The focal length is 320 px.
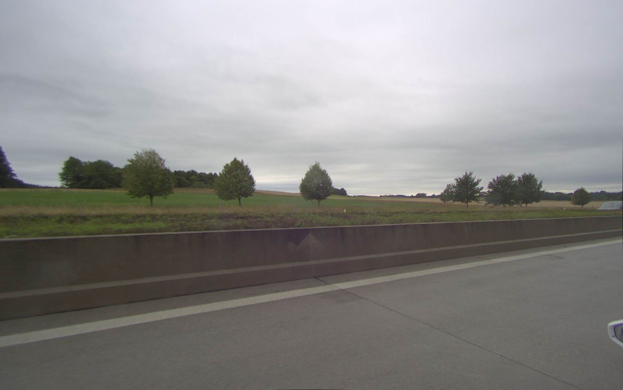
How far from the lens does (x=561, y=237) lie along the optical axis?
11.7 metres

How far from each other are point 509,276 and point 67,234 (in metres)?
7.51

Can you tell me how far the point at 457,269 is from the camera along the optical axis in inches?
268

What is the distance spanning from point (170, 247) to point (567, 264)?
8521mm

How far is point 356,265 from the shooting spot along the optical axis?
259 inches

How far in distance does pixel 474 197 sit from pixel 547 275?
62.7 meters

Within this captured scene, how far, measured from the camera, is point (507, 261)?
7558mm

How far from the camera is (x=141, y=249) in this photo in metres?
4.59

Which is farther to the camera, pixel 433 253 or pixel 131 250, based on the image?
pixel 433 253

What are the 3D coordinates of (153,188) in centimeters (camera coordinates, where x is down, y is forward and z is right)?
(-93, 3322, -1666)

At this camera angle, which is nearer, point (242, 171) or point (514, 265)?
point (514, 265)

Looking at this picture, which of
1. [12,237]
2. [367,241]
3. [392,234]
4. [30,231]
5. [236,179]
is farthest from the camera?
[236,179]

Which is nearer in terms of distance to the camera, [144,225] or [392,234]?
[144,225]

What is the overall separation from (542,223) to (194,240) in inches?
457

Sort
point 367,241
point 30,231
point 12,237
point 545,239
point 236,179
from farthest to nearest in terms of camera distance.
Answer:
point 236,179 > point 545,239 > point 367,241 > point 30,231 > point 12,237

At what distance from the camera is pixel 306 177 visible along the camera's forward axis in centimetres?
4376

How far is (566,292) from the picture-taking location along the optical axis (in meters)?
5.26

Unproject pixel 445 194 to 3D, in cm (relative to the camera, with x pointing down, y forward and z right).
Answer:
(-50, 6528, 2697)

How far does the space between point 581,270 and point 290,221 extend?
6.30 m

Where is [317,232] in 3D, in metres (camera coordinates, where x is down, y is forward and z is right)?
(0.65, 6.23, 0.07)

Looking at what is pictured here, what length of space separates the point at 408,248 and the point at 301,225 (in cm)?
282

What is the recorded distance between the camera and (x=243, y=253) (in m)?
5.37

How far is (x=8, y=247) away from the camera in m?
3.88
